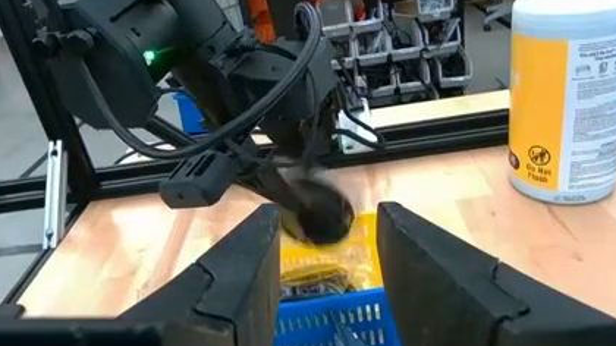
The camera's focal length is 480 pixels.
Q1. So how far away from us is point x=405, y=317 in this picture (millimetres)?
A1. 91mm, roughly.

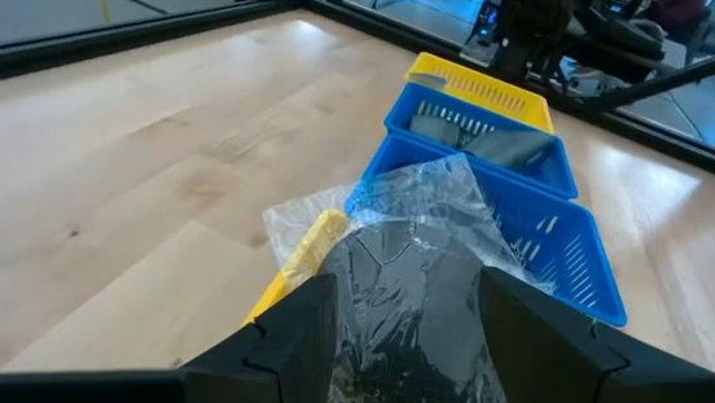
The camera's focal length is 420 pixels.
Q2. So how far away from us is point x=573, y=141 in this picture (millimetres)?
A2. 554mm, roughly.

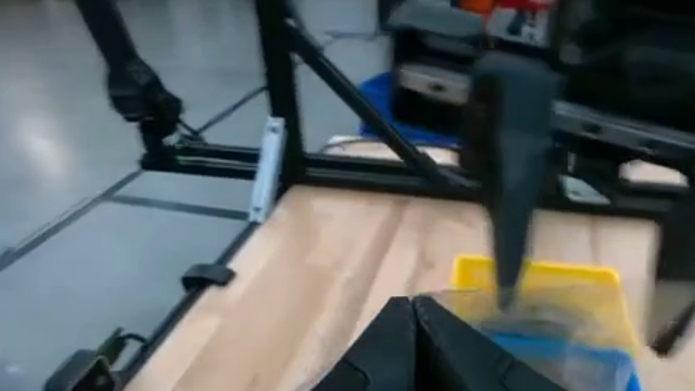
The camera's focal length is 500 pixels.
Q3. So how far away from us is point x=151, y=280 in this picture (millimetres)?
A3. 1931mm, roughly.

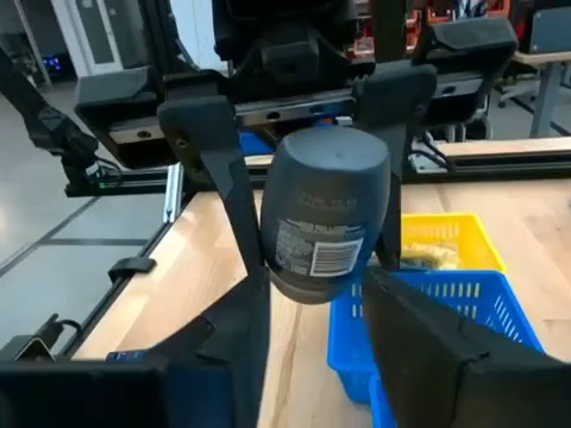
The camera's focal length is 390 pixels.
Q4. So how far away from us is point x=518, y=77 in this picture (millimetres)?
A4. 3697mm, roughly.

